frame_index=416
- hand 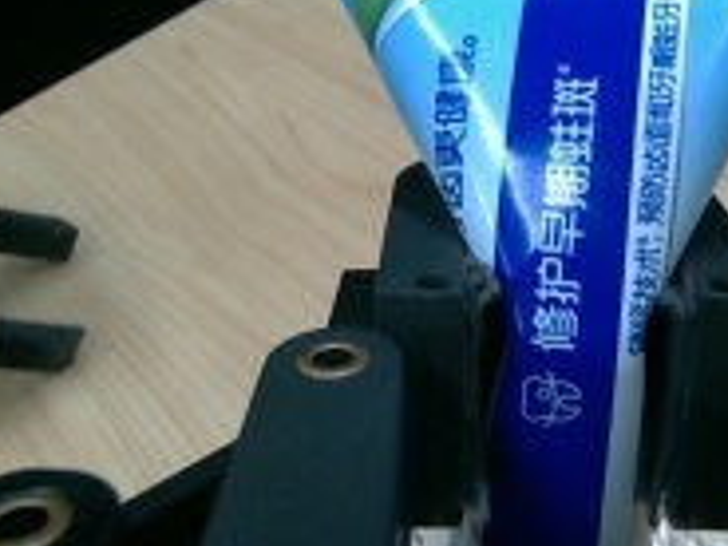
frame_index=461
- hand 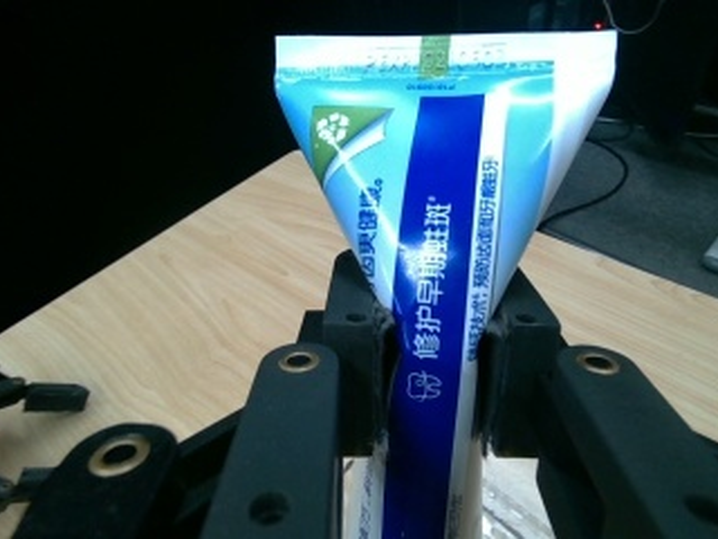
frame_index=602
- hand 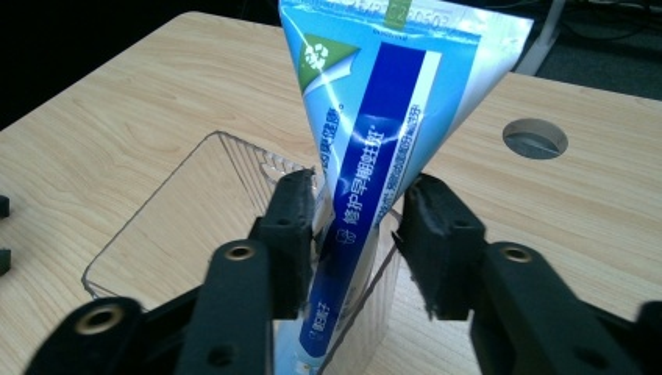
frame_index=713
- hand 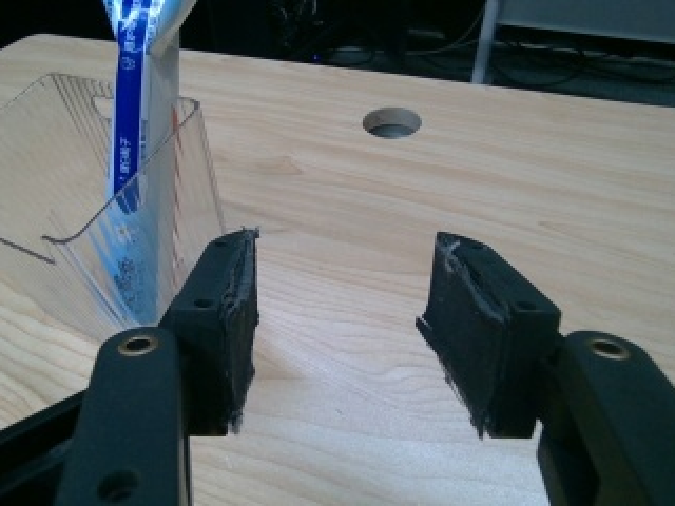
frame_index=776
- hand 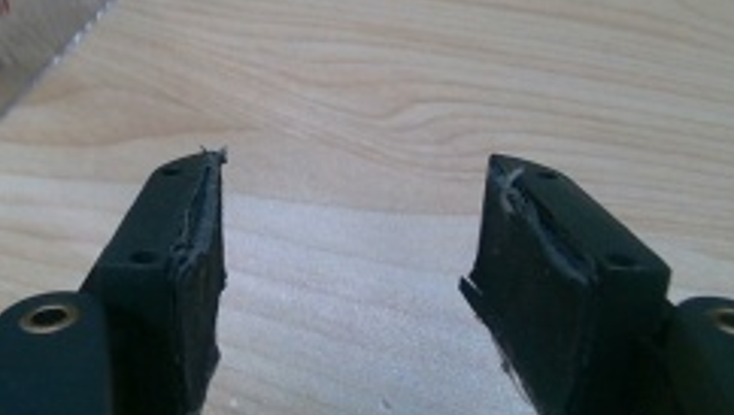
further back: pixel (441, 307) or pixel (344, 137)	pixel (344, 137)
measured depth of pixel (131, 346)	2.9 inches
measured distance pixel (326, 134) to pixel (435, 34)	2.0 inches
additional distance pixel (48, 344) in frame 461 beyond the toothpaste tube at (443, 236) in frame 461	14.6 inches
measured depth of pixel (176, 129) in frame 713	7.6 inches
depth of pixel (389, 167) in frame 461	3.0 inches
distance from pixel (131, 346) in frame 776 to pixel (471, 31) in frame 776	6.4 inches
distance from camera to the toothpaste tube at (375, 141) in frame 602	2.7 inches
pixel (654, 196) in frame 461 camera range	55.7 inches
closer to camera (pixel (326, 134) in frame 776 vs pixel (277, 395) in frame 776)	pixel (277, 395) in frame 776
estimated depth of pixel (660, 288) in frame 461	14.9 inches
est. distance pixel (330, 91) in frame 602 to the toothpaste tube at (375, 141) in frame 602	0.6 inches
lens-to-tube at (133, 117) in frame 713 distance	6.9 inches
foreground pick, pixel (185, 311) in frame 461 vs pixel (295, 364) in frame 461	pixel (295, 364) in frame 461
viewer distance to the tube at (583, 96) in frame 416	2.8 inches
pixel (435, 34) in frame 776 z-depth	8.1 inches
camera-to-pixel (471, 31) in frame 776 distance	8.2 inches
